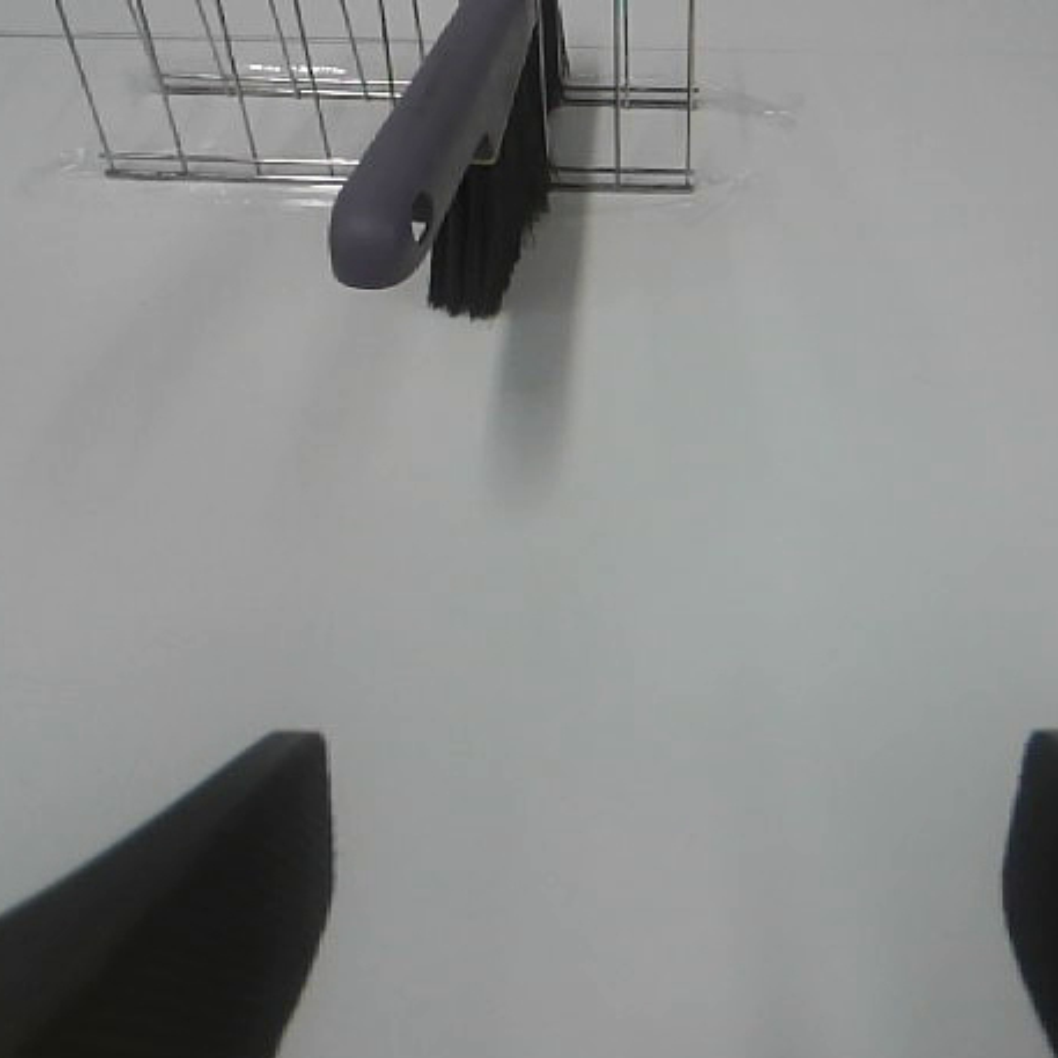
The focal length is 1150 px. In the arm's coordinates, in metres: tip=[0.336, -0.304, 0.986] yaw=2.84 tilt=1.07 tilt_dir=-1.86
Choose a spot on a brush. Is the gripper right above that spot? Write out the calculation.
Brush: at (427, 163)
Going straight down, the gripper lands: below the picture
Gap right in the picture: about -0.077 m
Gap up in the picture: about 0.284 m
Picture right, in the arm's axes = (cos(yaw), sin(yaw)) = (cos(2.84), sin(2.84)) = (-0.955, 0.297)
Picture up, in the arm's axes = (-sin(yaw), cos(yaw)) = (-0.297, -0.955)
Move = gap right * picture right + gap up * picture up = -0.077 * (-0.955, 0.297) + 0.284 * (-0.297, -0.955) = (-0.011, -0.294) m
Goal = tip + move = (0.336, -0.304) + (-0.011, -0.294) = (0.325, -0.598) m
Distance to move = sqrt((-0.011)^2 + (-0.294)^2) = 0.294 m
Lined up (within 0.02 m)? 0.294 >= 0.02, so no
